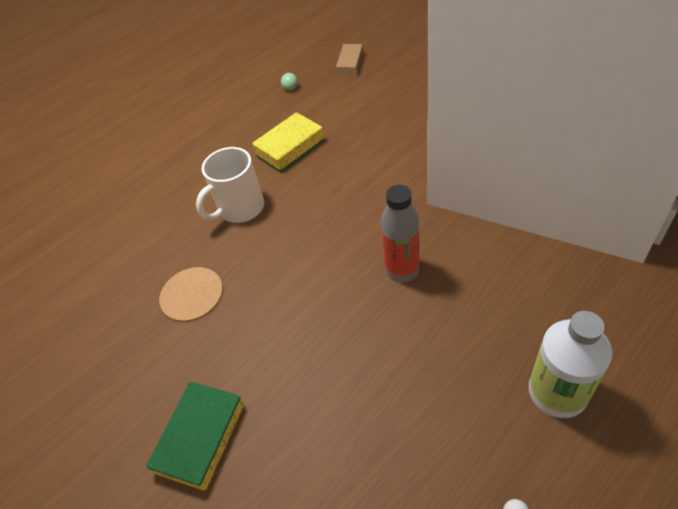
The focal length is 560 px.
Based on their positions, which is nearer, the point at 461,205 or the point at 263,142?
the point at 461,205

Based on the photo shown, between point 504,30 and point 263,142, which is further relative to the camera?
point 263,142

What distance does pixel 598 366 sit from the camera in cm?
54.4

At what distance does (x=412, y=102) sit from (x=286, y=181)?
28.2 centimetres

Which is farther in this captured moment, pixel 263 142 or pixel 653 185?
pixel 263 142

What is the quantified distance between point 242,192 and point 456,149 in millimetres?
314

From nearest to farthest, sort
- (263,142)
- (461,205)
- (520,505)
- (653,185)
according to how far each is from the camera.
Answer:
1. (520,505)
2. (653,185)
3. (461,205)
4. (263,142)

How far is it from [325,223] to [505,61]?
1.155ft

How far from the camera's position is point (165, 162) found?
3.227 ft

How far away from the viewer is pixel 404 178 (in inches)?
35.00

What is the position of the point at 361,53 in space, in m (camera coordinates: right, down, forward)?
(0.044, -0.395, 1.101)

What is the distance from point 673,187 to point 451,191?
277mm

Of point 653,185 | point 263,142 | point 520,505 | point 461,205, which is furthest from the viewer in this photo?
point 263,142

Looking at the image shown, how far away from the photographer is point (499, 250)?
2.557ft

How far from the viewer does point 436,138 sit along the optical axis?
0.743 meters

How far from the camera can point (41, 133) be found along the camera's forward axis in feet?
3.549

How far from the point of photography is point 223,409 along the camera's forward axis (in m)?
0.655

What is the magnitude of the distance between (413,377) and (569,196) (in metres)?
0.304

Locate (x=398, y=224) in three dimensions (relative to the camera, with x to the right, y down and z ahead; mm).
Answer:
(73, -37, 678)

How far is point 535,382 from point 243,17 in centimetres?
103.4

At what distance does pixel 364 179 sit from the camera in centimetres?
89.9

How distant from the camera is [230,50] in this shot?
118.7 cm

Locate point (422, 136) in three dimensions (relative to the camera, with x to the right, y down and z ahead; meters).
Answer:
(0.141, -0.200, 0.946)
